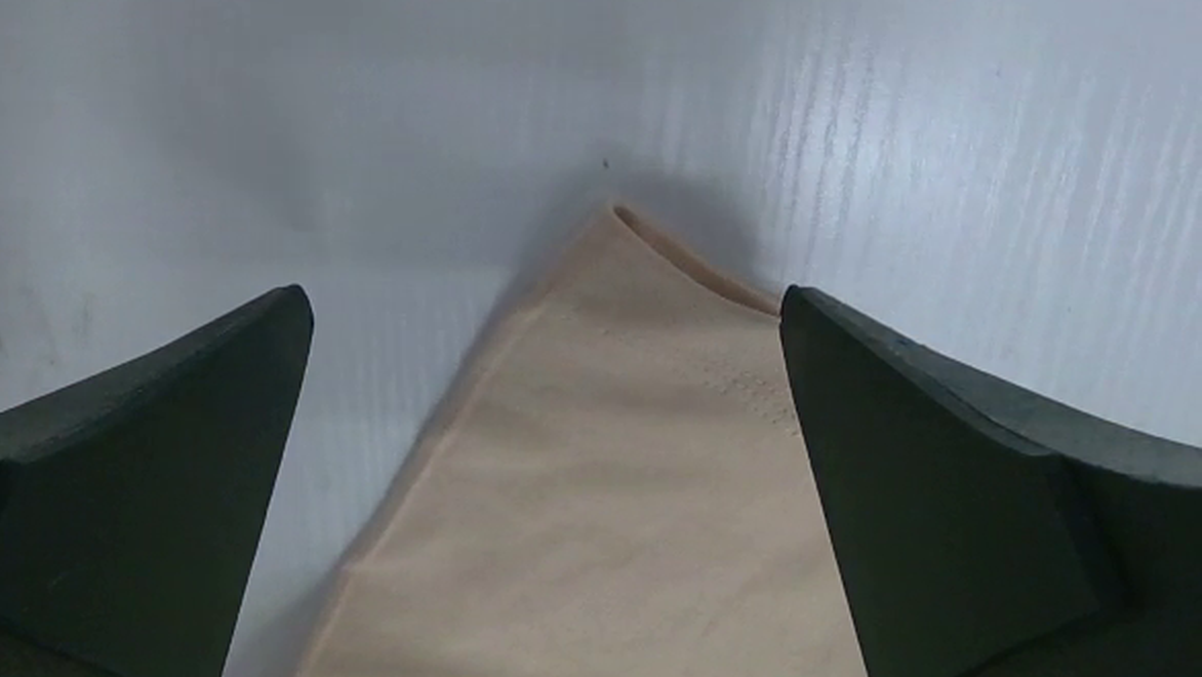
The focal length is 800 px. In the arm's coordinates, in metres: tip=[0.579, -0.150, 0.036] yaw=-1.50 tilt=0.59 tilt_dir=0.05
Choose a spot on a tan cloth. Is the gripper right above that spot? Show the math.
Tan cloth: at (602, 522)
Where the gripper would land: (527, 284)
Error right in the picture: about 0.017 m
Error up in the picture: about -0.058 m
Picture right, in the arm's axes = (cos(yaw), sin(yaw)) = (cos(-1.50), sin(-1.50)) = (0.071, -0.997)
Picture up, in the arm's axes = (-sin(yaw), cos(yaw)) = (0.997, 0.071)
Move = error right * picture right + error up * picture up = 0.017 * (0.071, -0.997) + (-0.058) * (0.997, 0.071) = (-0.057, -0.021) m
New position = tip + move = (0.579, -0.150) + (-0.057, -0.021) = (0.522, -0.171) m
Length of the move = sqrt((-0.057)^2 + (-0.021)^2) = 0.061 m
Lined up (within 0.02 m)? 0.061 >= 0.02, so no
